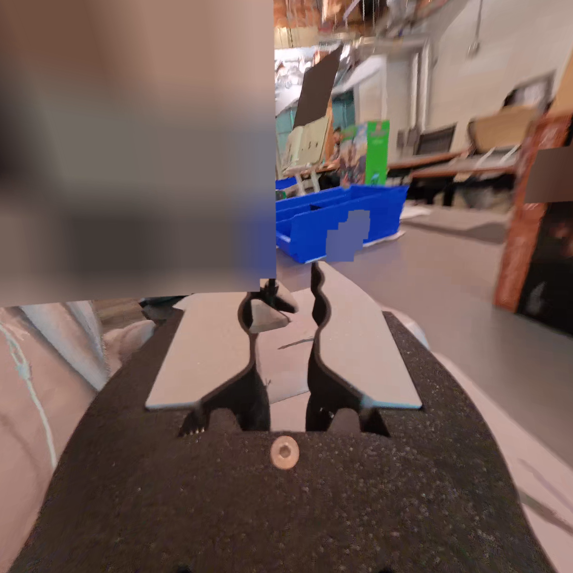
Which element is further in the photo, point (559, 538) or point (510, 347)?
point (510, 347)

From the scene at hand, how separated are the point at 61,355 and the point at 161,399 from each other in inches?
7.20

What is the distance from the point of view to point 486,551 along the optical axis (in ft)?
0.125

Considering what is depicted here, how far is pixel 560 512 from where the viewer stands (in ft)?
0.425

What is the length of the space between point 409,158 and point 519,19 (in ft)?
10.217

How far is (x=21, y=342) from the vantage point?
165 millimetres

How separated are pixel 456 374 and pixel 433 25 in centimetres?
686.3

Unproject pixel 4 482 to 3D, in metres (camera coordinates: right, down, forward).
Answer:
(-0.137, 0.095, 0.117)

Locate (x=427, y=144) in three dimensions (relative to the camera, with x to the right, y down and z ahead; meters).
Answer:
(1.649, -1.660, 2.817)

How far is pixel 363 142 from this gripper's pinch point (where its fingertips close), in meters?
0.903

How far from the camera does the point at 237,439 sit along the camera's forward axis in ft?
0.168

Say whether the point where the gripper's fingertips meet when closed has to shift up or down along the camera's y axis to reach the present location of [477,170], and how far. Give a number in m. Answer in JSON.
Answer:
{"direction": "up", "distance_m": 0.731}

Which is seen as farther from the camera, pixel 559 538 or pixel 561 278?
pixel 561 278

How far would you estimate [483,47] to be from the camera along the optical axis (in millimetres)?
3783

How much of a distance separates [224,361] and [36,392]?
0.580 feet

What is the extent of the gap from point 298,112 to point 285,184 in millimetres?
466

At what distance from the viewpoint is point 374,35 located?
423.9cm

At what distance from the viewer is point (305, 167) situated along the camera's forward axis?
42.64 inches

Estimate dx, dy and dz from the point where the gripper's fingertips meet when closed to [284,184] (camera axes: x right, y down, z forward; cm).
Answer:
(-1.0, -66.9, 146.0)

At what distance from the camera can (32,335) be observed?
0.564 ft

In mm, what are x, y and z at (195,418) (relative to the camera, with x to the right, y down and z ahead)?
(-24, 34, 62)

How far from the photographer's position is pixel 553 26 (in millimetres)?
3053

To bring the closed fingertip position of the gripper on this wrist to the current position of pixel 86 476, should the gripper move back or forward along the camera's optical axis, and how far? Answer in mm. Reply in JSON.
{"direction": "back", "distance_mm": 94}

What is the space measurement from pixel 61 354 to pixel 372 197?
0.522 m

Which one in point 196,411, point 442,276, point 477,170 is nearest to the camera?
point 196,411

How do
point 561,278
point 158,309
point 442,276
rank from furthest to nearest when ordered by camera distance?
point 442,276, point 561,278, point 158,309

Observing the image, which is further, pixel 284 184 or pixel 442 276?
pixel 284 184
